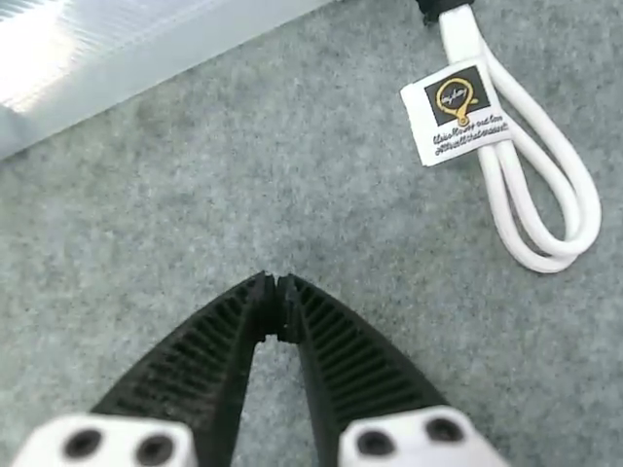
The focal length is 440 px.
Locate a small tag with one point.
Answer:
[458,115]

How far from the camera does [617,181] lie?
0.143 meters

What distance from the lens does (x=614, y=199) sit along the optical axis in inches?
5.61

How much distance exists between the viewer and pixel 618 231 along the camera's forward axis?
0.463ft
